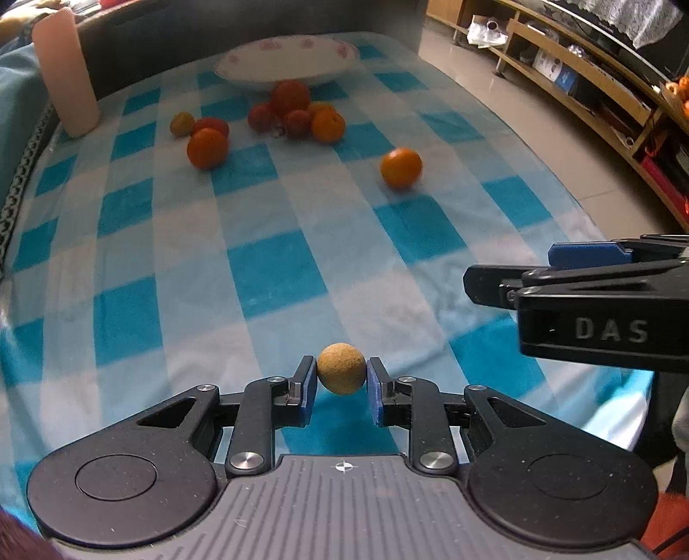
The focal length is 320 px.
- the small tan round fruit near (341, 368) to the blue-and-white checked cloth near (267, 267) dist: 99 mm.
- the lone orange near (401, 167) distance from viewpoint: 239 mm.
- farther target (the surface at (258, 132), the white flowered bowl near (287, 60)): The white flowered bowl near (287, 60).
